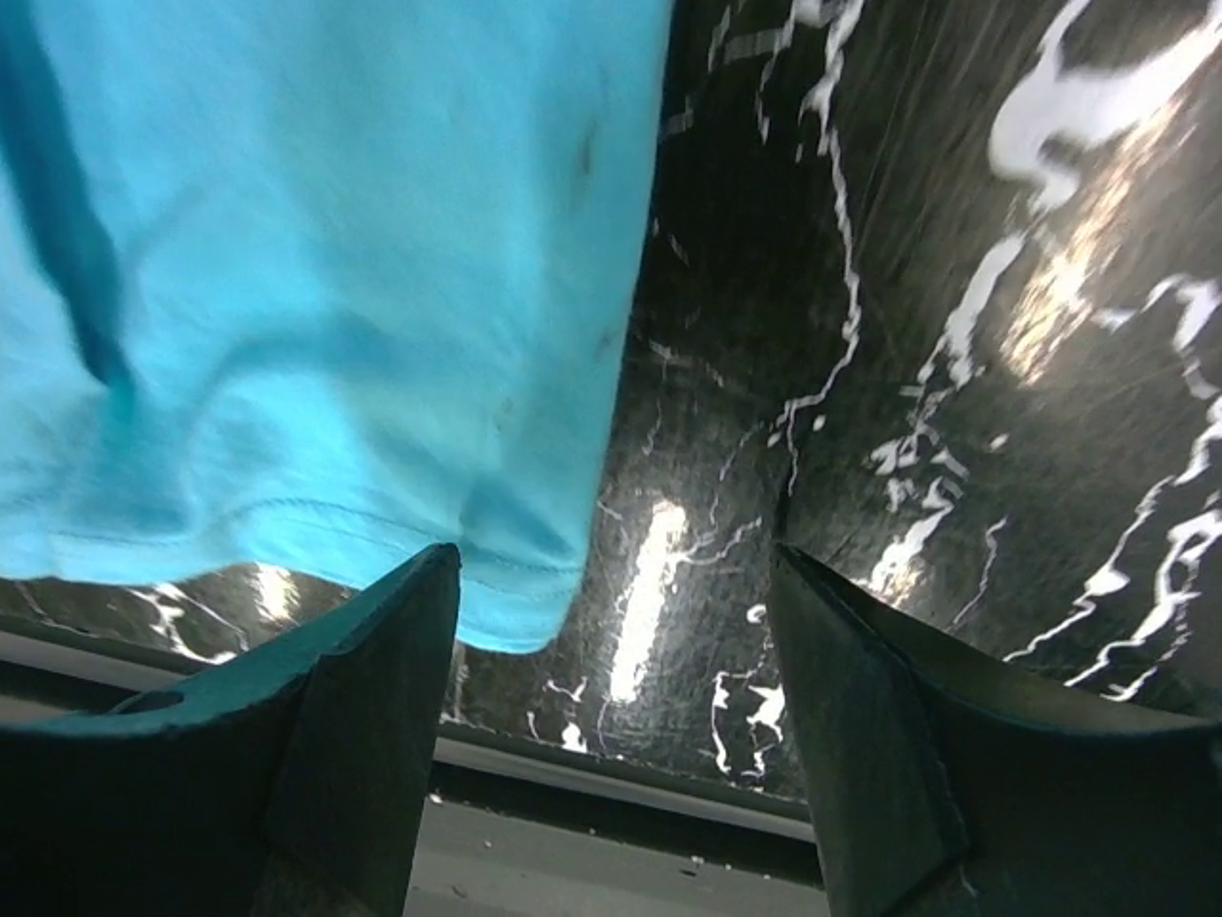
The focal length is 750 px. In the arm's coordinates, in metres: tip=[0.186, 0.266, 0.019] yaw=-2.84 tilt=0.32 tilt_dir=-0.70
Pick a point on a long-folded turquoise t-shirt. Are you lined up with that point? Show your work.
Long-folded turquoise t-shirt: at (319, 239)
Spot straight below the gripper: (619, 528)
Gap right in the picture ≈ -0.046 m
Gap up in the picture ≈ 0.063 m
Picture right, in the arm's axes = (cos(yaw), sin(yaw)) = (cos(-2.84), sin(-2.84)) = (-0.955, -0.297)
Picture up, in the arm's axes = (-sin(yaw), cos(yaw)) = (0.297, -0.955)
Move = gap right · picture right + gap up · picture up = -0.046 · (-0.955, -0.297) + 0.063 · (0.297, -0.955) = (0.063, -0.047) m
New position = tip + move = (0.186, 0.266) + (0.063, -0.047) = (0.249, 0.219) m
Distance to move = √(0.063² + (-0.047)²) = 0.079 m
Lined up (within 0.02 m)? 0.079 ≥ 0.02, so no
